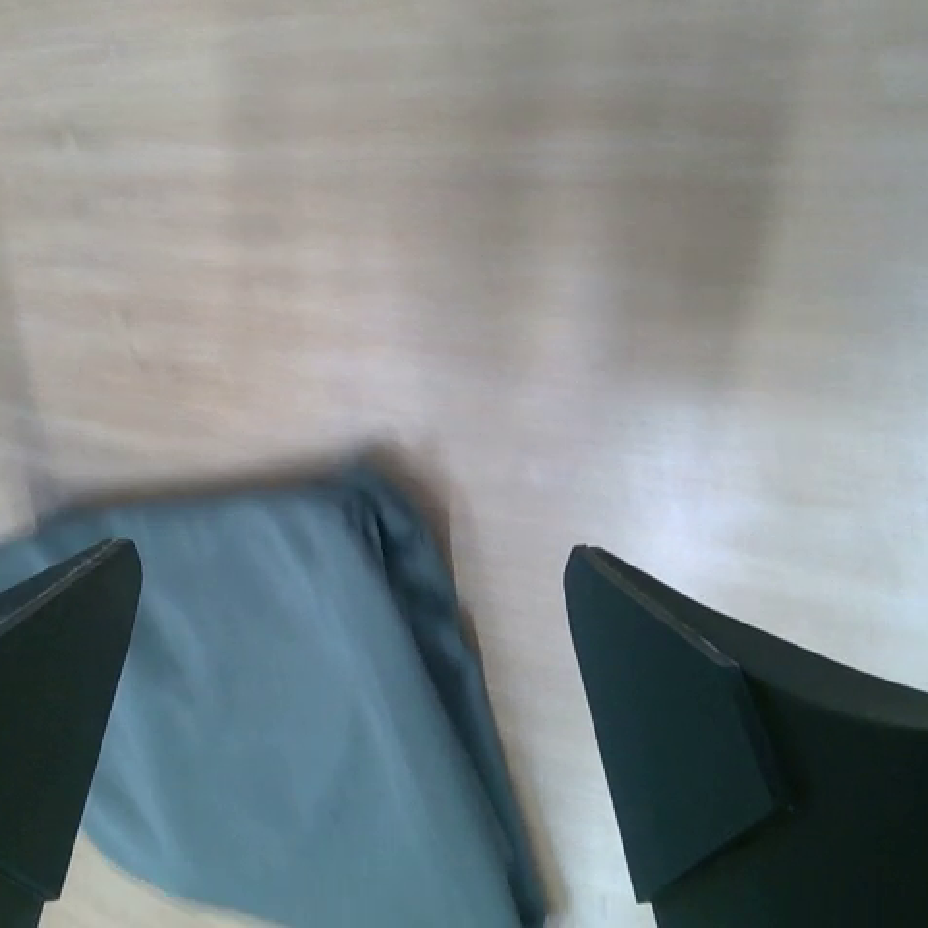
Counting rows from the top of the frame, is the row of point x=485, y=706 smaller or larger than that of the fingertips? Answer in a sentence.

The row number is larger for point x=485, y=706.

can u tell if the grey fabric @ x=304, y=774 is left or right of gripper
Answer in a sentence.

Compared with the jaws, the grey fabric @ x=304, y=774 is off to the left.

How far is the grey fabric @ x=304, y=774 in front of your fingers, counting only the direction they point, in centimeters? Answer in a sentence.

In the gripper's forward direction, the gap from the tips to the grey fabric @ x=304, y=774 measures 1.7 centimeters.

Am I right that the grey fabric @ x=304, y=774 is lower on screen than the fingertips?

Yes.

